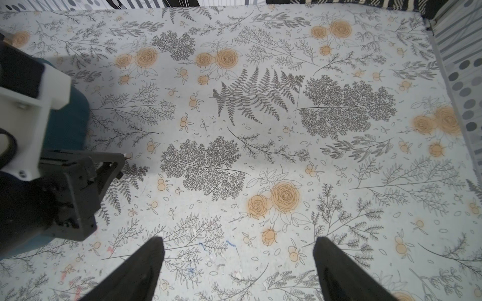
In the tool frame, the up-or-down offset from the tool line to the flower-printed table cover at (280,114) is 16 millimeters up.
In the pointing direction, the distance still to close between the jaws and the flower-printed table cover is 203 millimeters.
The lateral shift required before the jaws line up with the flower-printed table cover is 64 millimeters to the right.
